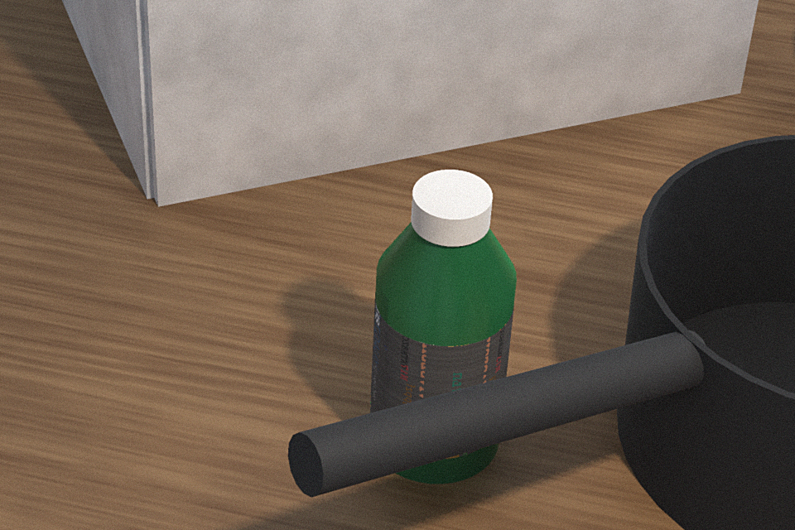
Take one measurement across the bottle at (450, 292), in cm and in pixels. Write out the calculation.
Actual span: about 5.3 cm
Opposite edges: (376, 289), (514, 295)
Span in the image = sqrt((514 - 376)^2 + (295 - 289)^2) = 138 px
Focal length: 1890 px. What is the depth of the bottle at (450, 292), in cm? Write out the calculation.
Depth = focal length * actual span / span in the image = 1890 * 5.3 / 138 = 72.6 cm
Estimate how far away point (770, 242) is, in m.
0.84
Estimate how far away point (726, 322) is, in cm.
84.7
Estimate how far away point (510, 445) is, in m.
0.79
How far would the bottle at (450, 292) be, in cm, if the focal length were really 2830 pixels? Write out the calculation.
Depth = focal length * actual span / span in the image = 2830 * 5.3 / 138 = 108.7 cm
